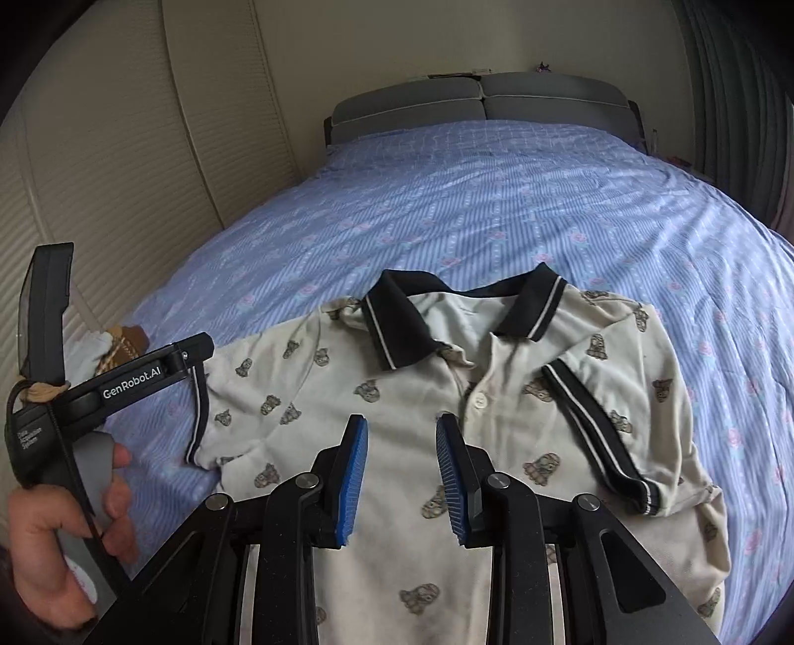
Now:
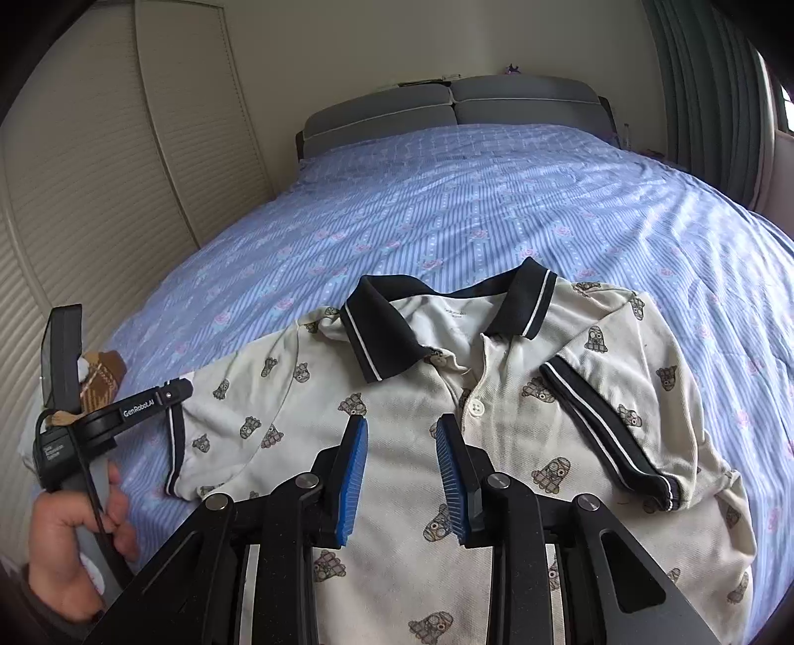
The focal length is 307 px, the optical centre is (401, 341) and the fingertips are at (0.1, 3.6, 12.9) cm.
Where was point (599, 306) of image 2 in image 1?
[604, 315]
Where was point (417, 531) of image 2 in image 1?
[414, 507]
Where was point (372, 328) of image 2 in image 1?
[390, 320]
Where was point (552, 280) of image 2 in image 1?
[562, 286]
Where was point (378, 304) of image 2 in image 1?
[396, 298]
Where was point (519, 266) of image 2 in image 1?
[532, 270]
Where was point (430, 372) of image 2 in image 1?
[440, 365]
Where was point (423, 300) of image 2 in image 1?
[439, 297]
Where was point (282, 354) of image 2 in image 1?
[304, 338]
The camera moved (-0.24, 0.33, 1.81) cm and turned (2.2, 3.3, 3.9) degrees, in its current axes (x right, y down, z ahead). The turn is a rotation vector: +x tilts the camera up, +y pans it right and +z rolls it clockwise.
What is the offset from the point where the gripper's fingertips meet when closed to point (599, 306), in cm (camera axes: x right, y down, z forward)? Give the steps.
Match in image 1: (604, 315)
Lens distortion: too large to triangulate
Depth ≈ 19.8 cm
Right of the camera ≈ 15.2 cm
Down from the camera ≈ -2.7 cm
From the fingertips = (right, down, depth) - fingertips = (15.2, -2.7, 19.8) - (0.1, 3.6, 12.9) = (15.1, -6.3, 6.9) cm
Between the fingers? no
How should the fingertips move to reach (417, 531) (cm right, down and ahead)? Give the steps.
Match in image 1: (414, 507)
Lens distortion: too large to triangulate
Depth ≈ 13.7 cm
Right of the camera ≈ 0.8 cm
Down from the camera ≈ 9.8 cm
From the fingertips = (right, down, depth) - fingertips = (0.8, 9.8, 13.7) - (0.1, 3.6, 12.9) = (0.7, 6.2, 0.8) cm
Between the fingers? no
